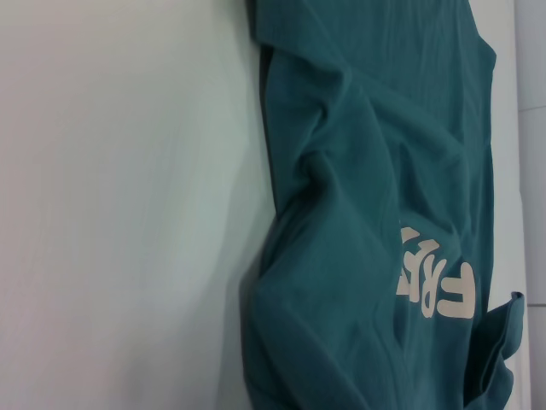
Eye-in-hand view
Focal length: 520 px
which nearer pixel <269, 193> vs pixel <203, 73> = Pixel <203, 73>.
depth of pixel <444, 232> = 39.0 cm.
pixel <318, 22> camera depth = 22.1 cm.
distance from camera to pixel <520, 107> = 103.6 cm.
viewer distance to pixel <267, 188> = 23.8 cm.
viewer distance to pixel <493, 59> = 72.6 cm.
